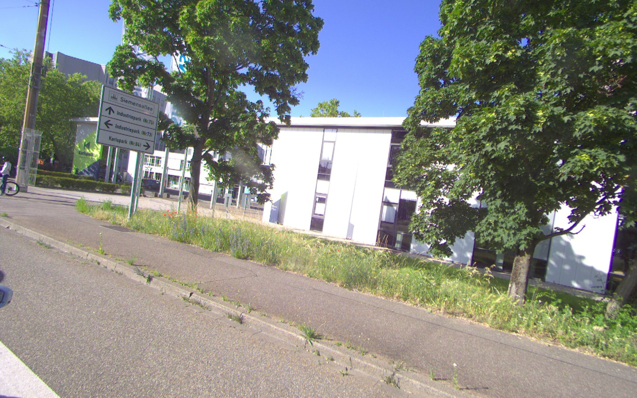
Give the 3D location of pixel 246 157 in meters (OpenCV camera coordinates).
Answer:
(-3.86, -2.55, 17.14)

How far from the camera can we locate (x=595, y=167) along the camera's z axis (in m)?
4.61

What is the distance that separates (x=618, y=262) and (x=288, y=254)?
66.7 feet

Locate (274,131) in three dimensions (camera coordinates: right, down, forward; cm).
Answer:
(-174, -280, 1246)

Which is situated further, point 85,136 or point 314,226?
point 85,136

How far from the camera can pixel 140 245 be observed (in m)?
7.79

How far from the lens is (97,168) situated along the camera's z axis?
147 ft

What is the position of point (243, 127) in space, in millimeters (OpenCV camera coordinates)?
(-2988, -3030, 12744)

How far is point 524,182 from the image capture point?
5954 mm

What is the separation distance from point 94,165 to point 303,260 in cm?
4851

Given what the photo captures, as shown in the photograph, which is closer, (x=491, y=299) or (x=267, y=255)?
(x=267, y=255)

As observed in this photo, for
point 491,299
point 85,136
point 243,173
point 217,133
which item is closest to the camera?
point 491,299

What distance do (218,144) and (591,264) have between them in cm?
1883

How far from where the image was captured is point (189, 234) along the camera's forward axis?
9.12m

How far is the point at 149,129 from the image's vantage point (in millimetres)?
11538

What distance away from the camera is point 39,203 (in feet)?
47.2

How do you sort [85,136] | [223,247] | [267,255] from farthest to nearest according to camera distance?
[85,136] > [223,247] > [267,255]

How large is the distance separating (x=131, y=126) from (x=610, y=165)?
12396 millimetres

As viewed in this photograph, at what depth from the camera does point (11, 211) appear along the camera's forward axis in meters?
10.6

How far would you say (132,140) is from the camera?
1111 cm

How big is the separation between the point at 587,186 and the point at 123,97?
41.2 feet

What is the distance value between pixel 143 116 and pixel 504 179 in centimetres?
1116

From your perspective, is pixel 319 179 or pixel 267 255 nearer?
pixel 267 255
